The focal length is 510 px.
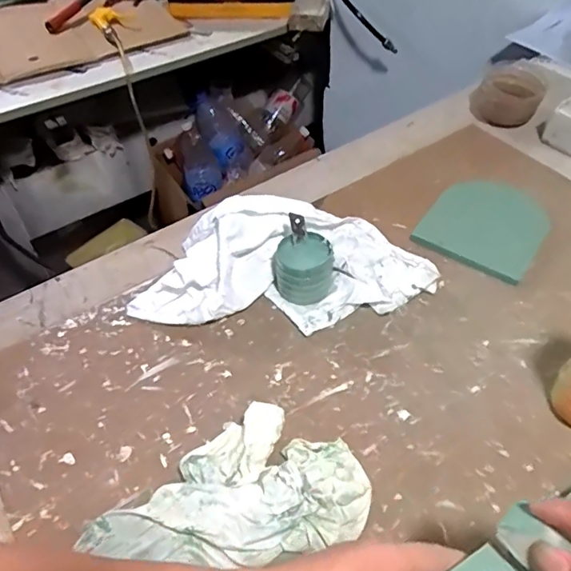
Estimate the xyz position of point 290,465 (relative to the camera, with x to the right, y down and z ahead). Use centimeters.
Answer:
(0.5, 16.3, 45.7)

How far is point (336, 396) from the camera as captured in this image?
537 mm

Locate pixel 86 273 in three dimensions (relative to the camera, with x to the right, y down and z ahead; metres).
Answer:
(-0.265, -0.017, 0.674)

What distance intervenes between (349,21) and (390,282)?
94.1 cm

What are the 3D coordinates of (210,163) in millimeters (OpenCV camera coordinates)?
(-231, -376, 1561)

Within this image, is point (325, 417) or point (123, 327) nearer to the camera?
point (325, 417)

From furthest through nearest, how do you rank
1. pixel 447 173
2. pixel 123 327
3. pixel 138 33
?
pixel 138 33, pixel 447 173, pixel 123 327

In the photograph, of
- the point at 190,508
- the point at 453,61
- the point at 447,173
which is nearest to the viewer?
the point at 190,508

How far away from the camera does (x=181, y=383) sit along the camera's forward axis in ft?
1.821

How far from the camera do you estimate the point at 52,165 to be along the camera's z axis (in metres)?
1.576

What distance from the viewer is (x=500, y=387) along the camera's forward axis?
21.11 inches

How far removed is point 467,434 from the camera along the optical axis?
0.509m

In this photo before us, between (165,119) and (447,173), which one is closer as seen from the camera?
(447,173)

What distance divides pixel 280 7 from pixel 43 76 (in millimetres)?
584

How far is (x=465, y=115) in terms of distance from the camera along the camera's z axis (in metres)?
0.899

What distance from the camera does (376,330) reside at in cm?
58.8

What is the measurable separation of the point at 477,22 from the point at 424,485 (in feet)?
4.367

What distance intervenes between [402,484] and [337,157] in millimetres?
540

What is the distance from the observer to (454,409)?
52.3cm

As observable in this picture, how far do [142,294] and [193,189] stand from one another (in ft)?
3.253

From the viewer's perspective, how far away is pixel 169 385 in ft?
1.817

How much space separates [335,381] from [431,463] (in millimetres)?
126

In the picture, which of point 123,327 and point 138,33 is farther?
point 138,33
